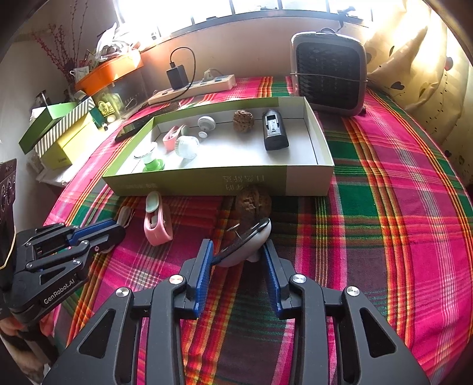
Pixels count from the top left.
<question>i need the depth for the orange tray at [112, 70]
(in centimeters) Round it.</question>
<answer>36</answer>
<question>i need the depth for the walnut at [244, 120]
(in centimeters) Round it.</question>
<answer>21</answer>
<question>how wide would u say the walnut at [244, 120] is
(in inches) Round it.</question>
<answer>1</answer>
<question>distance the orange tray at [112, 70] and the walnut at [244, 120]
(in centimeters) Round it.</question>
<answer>52</answer>
